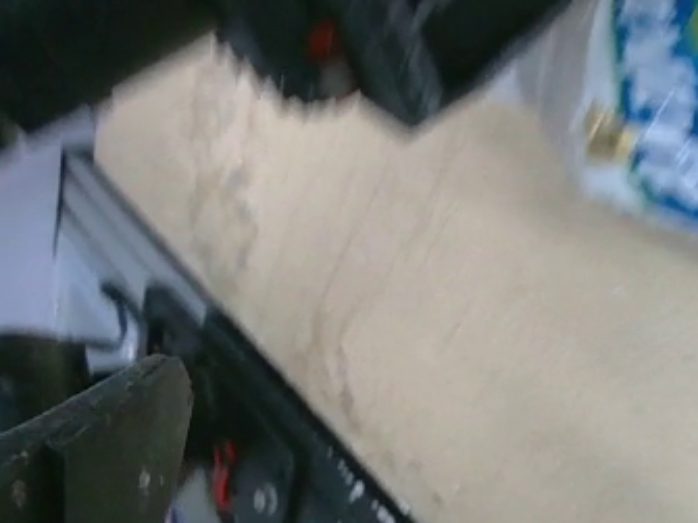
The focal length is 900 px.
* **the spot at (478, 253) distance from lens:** 346mm.
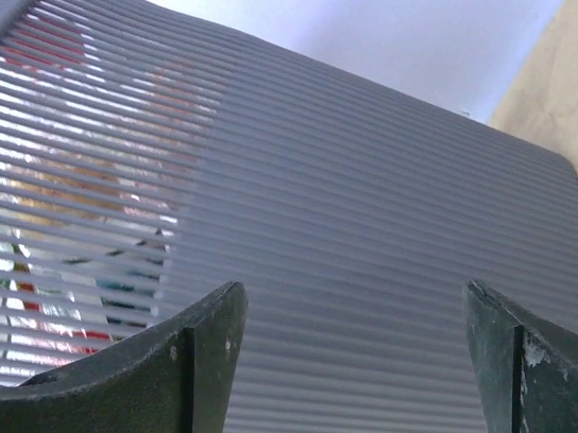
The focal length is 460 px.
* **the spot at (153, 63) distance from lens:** 208mm.
